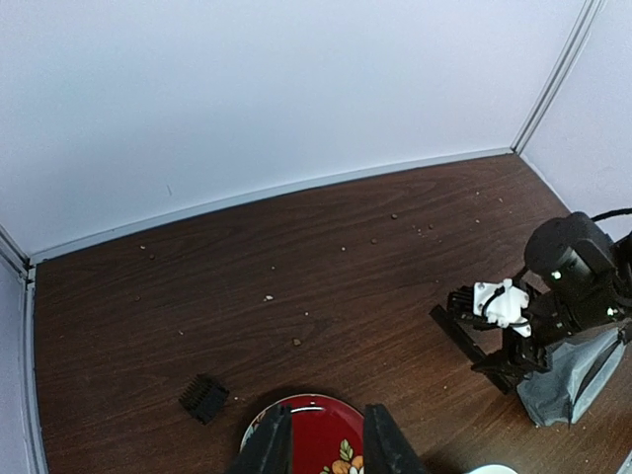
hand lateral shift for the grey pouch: 29.0 centimetres to the right
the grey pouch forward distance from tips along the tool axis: 15.5 centimetres
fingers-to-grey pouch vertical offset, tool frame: 21.6 centimetres down
